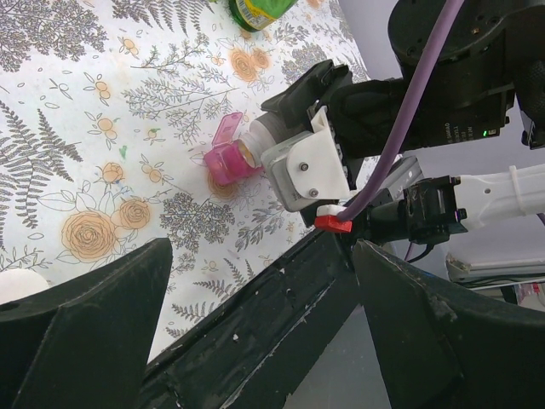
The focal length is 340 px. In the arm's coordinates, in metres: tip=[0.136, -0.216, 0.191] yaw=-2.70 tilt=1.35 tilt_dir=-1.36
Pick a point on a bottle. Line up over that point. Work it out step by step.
Bottle: at (254, 14)
Spot straight below the gripper: (113, 286)
Error right in the picture ≈ 0.101 m
Error up in the picture ≈ 0.346 m
Picture right, in the arm's axes = (cos(yaw), sin(yaw)) = (cos(-2.70), sin(-2.70)) = (-0.904, -0.427)
Picture up, in the arm's axes = (-sin(yaw), cos(yaw)) = (0.427, -0.904)
Move = error right * picture right + error up * picture up = 0.101 * (-0.904, -0.427) + 0.346 * (0.427, -0.904) = (0.056, -0.356) m
Target = tip + move = (0.136, -0.216) + (0.056, -0.356) = (0.192, -0.572) m
Distance to move = sqrt(0.056^2 + (-0.356)^2) = 0.360 m
Already lined up (within 0.02 m)? 0.360 >= 0.02, so no
